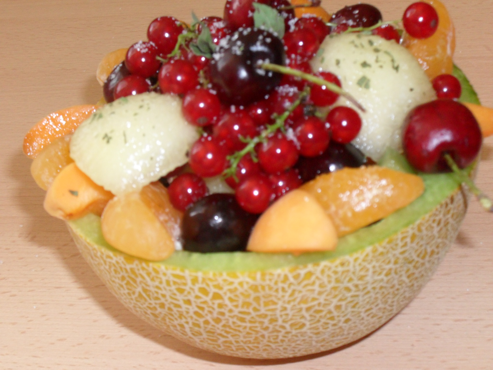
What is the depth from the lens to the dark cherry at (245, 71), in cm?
25.5
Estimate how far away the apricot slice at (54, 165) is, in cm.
27.5
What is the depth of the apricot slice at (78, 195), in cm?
25.2
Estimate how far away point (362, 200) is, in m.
0.22
